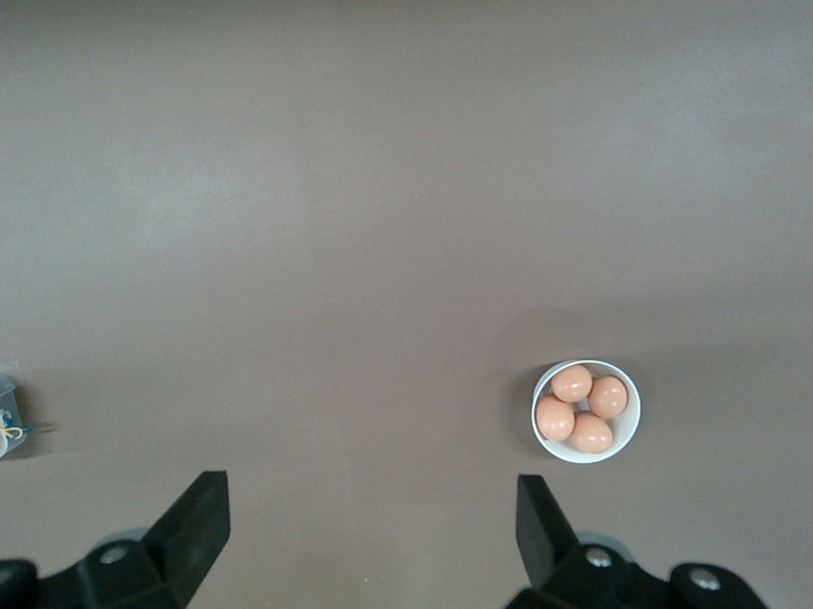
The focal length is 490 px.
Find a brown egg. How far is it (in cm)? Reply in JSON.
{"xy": [554, 415], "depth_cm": 52.9}
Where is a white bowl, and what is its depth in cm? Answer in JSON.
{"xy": [625, 424], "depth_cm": 53.9}
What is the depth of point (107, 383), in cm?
58.8
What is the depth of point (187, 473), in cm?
60.3
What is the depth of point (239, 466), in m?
0.600
